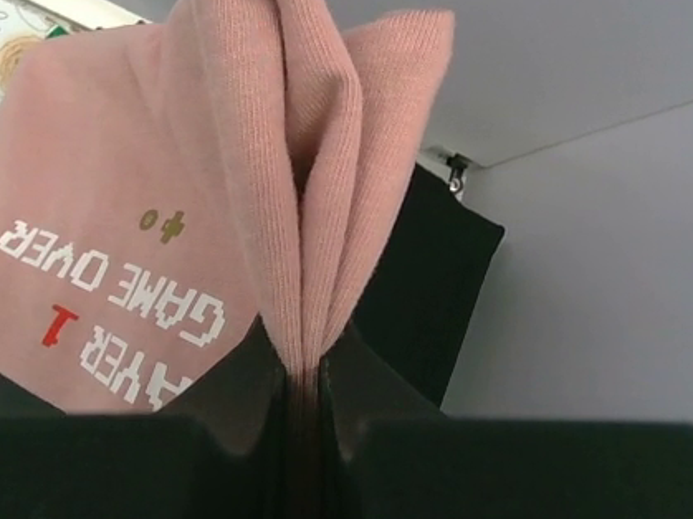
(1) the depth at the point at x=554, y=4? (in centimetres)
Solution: Around 27.3 centimeters.
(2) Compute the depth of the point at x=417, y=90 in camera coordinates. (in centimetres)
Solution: Around 10.2 centimeters.
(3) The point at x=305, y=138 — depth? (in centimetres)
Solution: Around 10.3 centimeters.
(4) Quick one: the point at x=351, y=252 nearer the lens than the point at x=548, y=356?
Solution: Yes.
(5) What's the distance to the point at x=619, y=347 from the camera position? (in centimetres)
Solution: Around 31.1 centimeters.
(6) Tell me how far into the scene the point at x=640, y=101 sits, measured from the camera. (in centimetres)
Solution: Around 32.9 centimeters.
